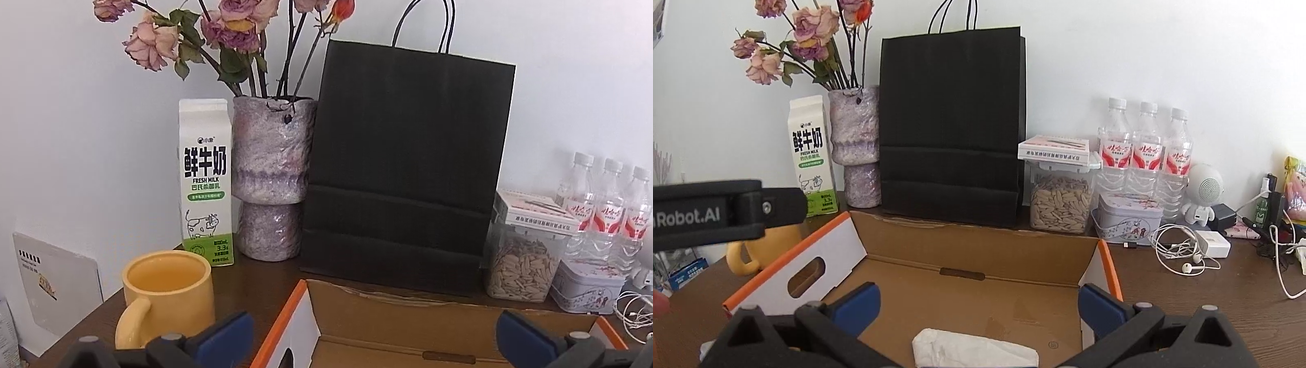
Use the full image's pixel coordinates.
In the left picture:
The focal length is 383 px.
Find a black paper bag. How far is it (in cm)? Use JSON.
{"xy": [409, 163], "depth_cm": 49.8}
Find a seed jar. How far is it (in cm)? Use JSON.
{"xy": [524, 256], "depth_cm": 50.9}
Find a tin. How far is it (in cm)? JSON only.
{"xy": [588, 292], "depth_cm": 49.6}
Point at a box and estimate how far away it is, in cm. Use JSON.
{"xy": [394, 358], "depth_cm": 37.7}
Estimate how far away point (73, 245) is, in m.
0.732
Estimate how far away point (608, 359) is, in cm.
7.9
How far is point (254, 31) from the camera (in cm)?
38.7
